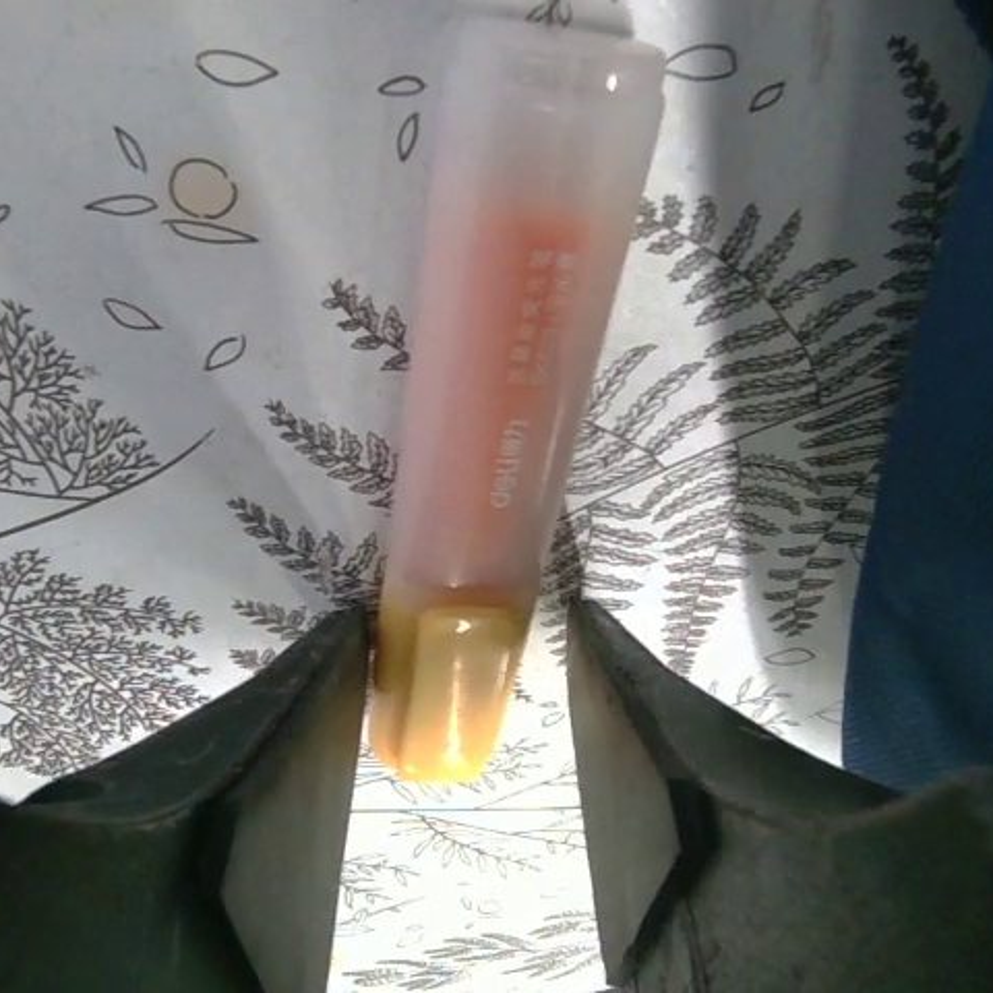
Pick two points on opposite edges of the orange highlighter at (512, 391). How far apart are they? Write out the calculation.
Physical span ≈ 2.3 cm
Edges: (410, 377), (586, 402)
Span in pixels = √((586 - 410)² + (402 - 377)²) = 178 px
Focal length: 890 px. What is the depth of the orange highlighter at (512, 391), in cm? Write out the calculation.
Depth = focal length · physical span / span in pixels = 890 · 2.3 / 178 = 11.5 cm
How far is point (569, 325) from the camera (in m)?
0.110
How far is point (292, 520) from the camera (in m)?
0.134
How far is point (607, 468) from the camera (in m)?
0.135
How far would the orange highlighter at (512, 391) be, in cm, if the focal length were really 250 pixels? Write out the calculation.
Depth = focal length · physical span / span in pixels = 250 · 2.3 / 178 = 3.2 cm
